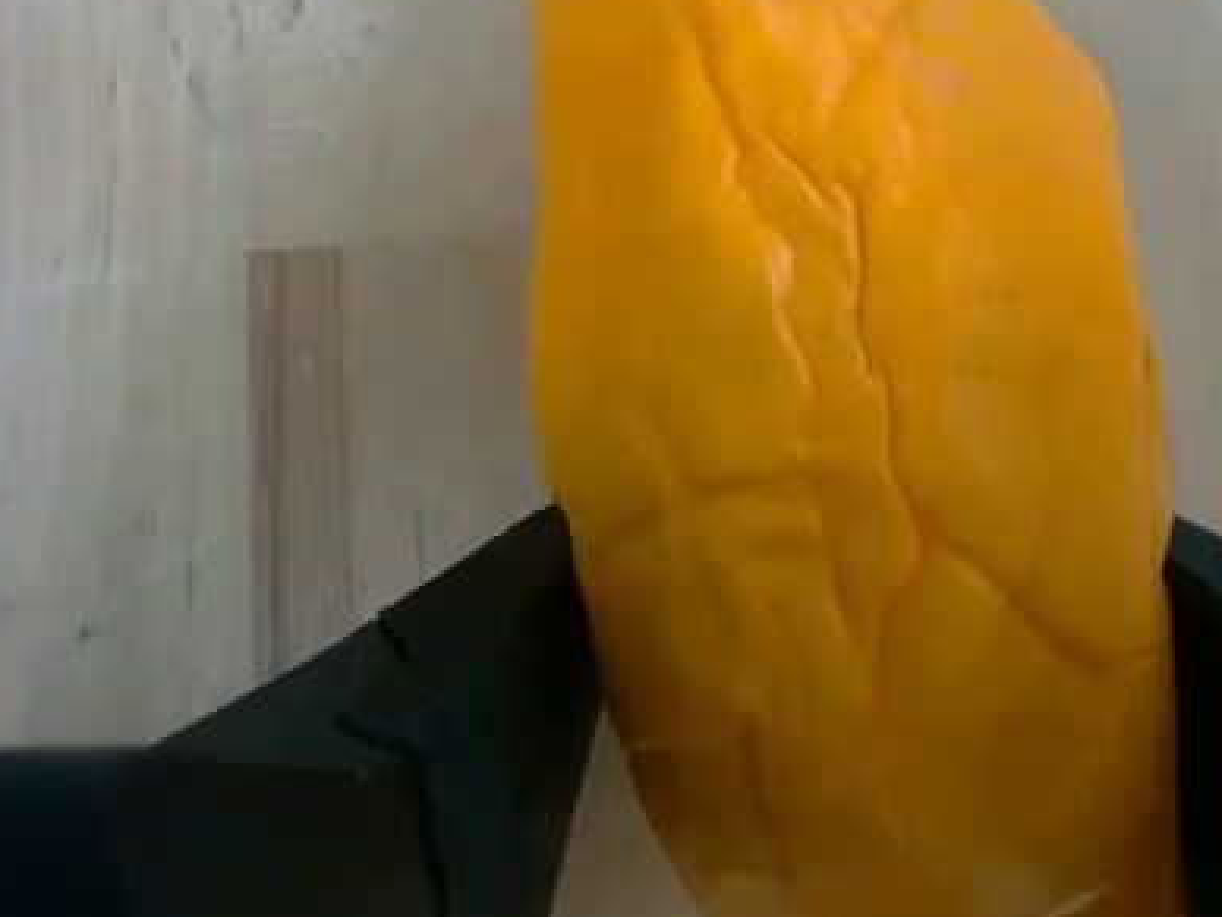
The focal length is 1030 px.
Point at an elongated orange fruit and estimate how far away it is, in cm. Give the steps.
Pixel: (851, 414)
Endpoints: (534, 386), (1151, 368)
Size in the image = √((1151 − 534)² + (386 − 368)²) = 617 px
Real size ≈ 4.6 cm
Depth = focal length × real size ÷ size in the image = 1030 × 4.6 ÷ 617 = 7.7 cm
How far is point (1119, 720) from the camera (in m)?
0.070
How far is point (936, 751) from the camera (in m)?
0.067
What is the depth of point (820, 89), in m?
0.075
